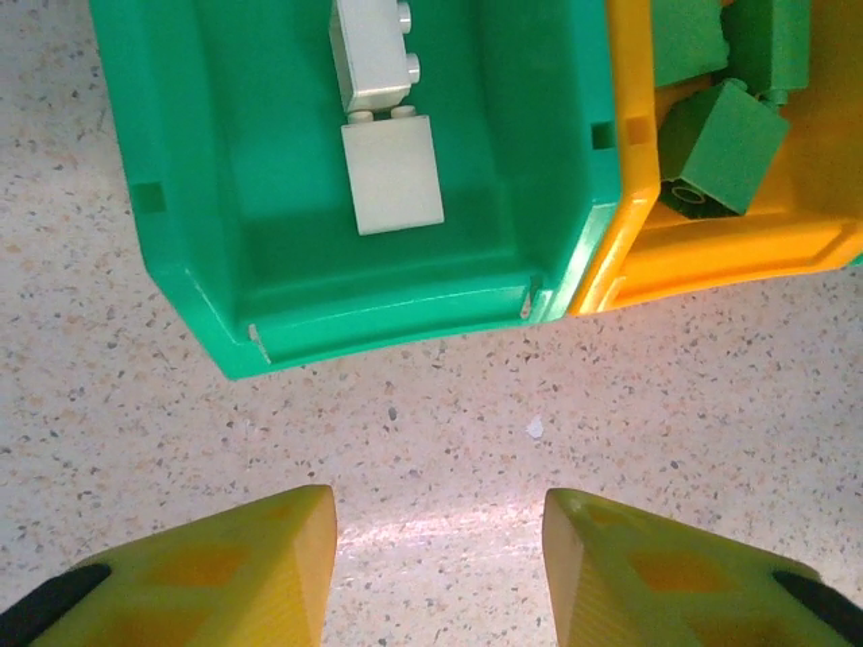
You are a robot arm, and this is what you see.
Turned upside down, would this picture show the green brick at [720, 135] on the gripper's right?
Answer: no
If this photo were printed as a transparency, would the yellow bin at [801, 228] appear on the right or left when viewed face-down?
Answer: left
Which side of centre, left or right, is the only one the green brick at [720, 135] is absent from?
Answer: left
